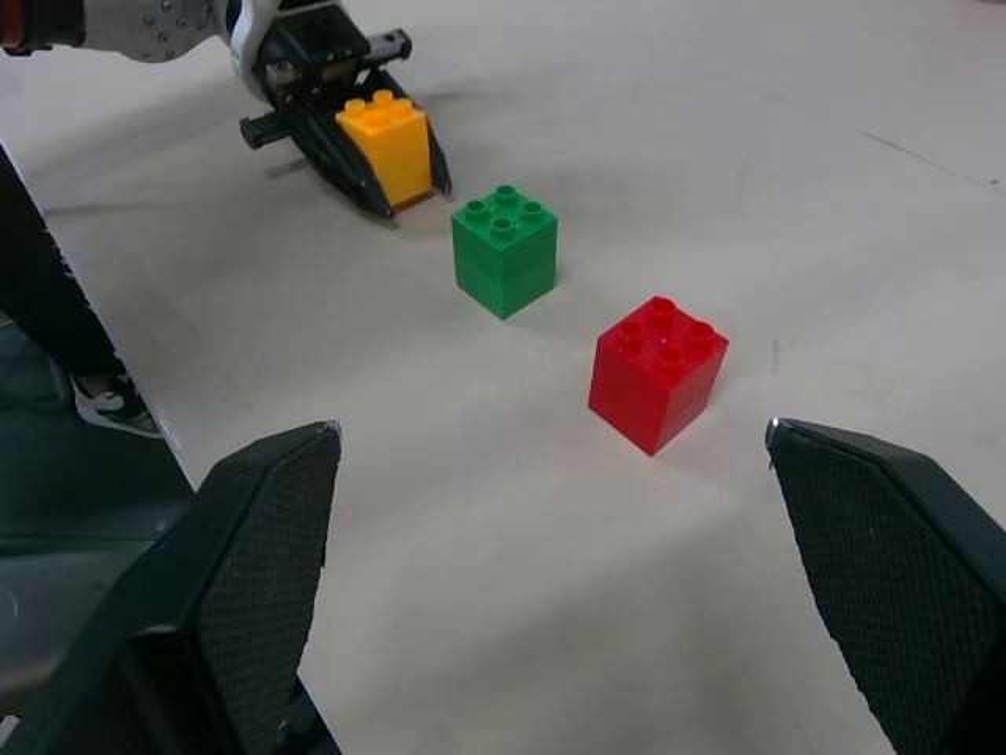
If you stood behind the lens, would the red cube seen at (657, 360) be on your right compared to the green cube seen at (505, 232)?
yes
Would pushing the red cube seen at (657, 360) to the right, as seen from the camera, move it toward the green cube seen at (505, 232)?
no
